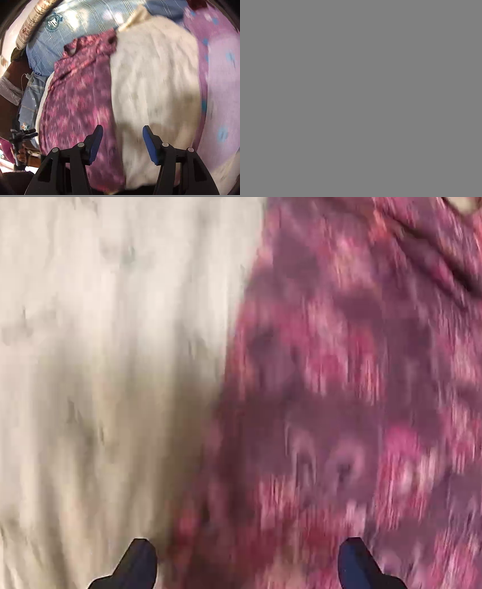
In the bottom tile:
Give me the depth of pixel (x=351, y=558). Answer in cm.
I'd say 9.7 cm.
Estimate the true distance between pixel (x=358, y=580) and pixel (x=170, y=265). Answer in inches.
approx 6.8 in
